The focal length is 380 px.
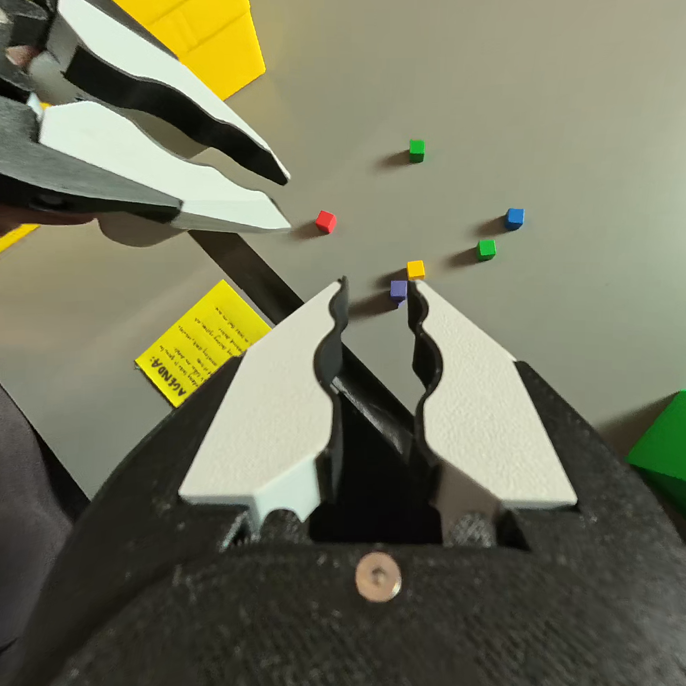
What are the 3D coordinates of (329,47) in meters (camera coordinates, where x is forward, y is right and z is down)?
(0.275, -0.008, -0.229)

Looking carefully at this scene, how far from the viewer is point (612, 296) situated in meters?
0.23

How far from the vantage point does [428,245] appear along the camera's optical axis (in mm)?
250

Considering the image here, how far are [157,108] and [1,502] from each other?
22.5cm

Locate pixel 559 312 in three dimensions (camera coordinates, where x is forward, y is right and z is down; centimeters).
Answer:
(23.3, 14.4, -2.1)

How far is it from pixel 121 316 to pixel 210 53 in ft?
0.60

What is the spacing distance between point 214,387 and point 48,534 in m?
0.23

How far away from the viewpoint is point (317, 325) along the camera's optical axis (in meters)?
0.11

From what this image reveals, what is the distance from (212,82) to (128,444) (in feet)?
0.82

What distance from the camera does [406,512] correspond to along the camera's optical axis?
0.23 meters

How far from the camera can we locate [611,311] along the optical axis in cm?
22.9

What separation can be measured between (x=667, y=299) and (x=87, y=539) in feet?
1.00

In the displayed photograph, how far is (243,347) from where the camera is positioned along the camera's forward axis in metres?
0.26

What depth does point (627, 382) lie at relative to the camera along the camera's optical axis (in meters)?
0.22

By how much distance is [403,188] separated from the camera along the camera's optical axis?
0.840ft

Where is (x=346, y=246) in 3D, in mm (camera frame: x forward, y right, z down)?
(257, 5, -69)

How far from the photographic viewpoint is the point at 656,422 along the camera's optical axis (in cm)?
21.6

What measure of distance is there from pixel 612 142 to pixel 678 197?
0.06 meters
